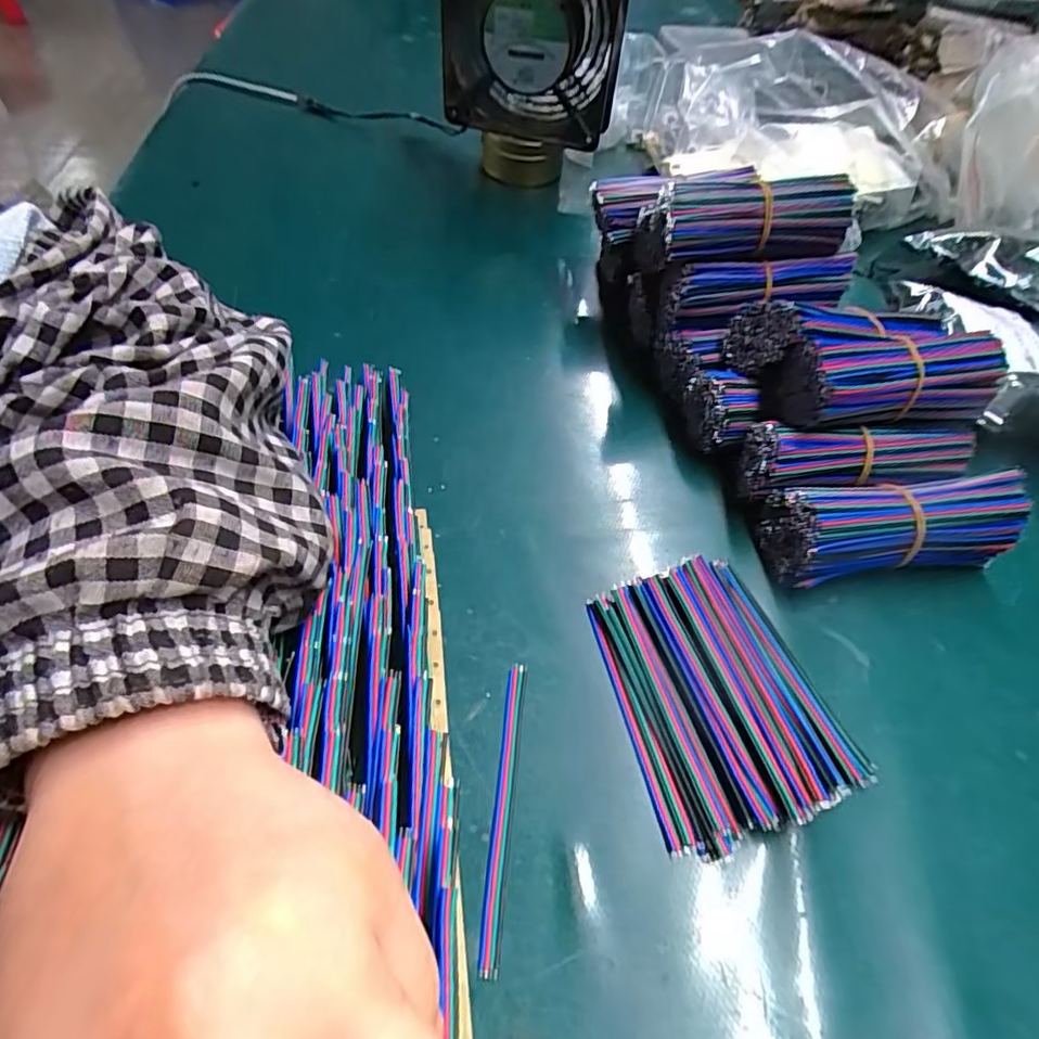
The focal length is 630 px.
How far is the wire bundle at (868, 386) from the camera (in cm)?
28.8
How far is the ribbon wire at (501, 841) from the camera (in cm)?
21.7
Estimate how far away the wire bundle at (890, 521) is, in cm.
27.7
